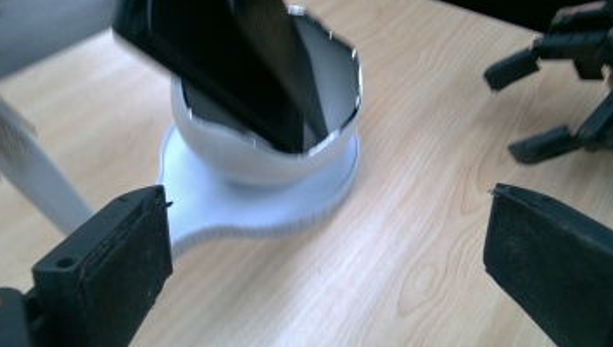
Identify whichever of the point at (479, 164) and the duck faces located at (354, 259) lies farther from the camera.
I'd need a view that shows the duck faces, and this one doesn't.
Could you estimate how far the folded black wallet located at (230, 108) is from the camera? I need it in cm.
I can't tell, because I don't see any folded black wallet.
Who is nearer to the camera, the point at (47, 119) or the cup located at (266, 157)?
The cup located at (266, 157) is closer.
Compute the depth of the point at (610, 126) in camera coordinates. I need it in cm.
Around 25.4 centimeters.
The point at (346, 114) is how far from the camera? I need it in cm.
Roughly 27.7 centimeters from the viewpoint.
